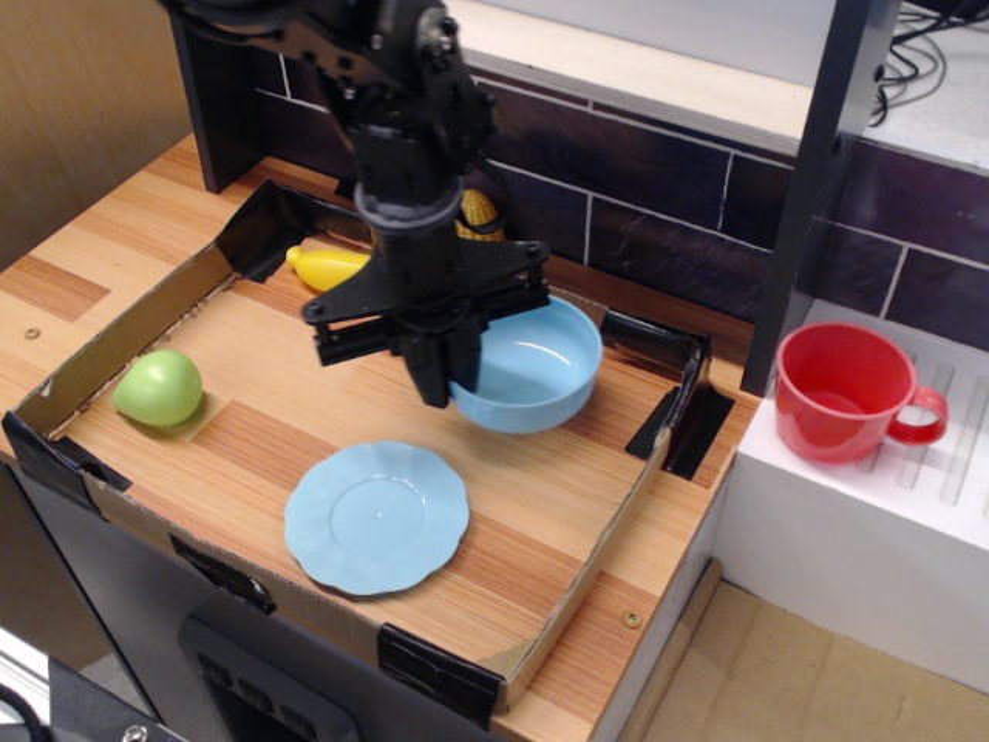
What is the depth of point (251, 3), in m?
0.218
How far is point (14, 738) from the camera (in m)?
0.255
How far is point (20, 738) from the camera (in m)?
0.254
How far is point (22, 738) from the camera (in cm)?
25.4
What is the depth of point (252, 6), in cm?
22.0
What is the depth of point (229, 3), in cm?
21.7
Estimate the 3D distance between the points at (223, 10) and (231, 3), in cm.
0.7
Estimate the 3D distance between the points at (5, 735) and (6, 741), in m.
0.002
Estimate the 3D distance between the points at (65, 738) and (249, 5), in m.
0.197
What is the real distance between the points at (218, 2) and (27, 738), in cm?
19.9
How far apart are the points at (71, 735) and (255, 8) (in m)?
0.196
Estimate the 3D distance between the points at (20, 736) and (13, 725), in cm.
0.4
